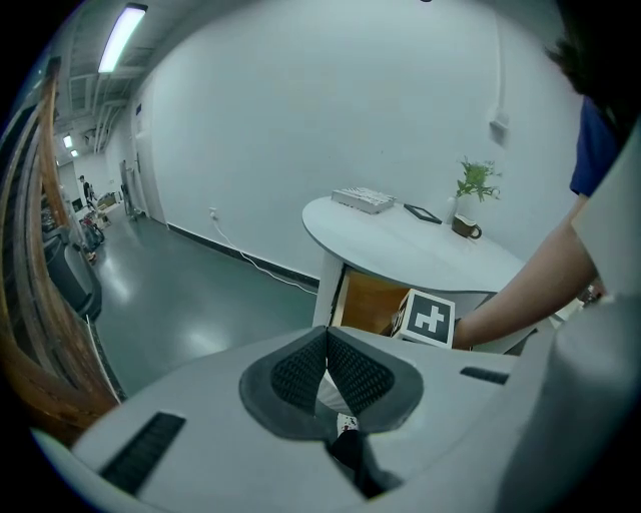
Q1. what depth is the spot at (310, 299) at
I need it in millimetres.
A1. 1084

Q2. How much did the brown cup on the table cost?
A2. Can't tell from the photo.

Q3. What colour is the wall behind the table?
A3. White.

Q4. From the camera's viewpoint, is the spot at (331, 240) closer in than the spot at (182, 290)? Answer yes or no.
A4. Yes

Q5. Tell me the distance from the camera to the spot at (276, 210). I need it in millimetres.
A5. 921

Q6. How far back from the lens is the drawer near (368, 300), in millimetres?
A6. 461

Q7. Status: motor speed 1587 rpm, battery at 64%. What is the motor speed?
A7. 1587 rpm.

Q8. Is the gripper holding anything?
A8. No, the gripper doesn't appear to be holding anything.

